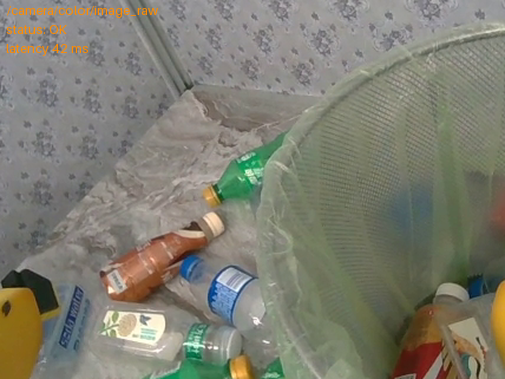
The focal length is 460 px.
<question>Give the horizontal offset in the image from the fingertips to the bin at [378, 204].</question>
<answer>89 millimeters to the right, more or less.</answer>
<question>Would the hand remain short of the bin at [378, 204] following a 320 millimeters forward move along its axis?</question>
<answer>no</answer>
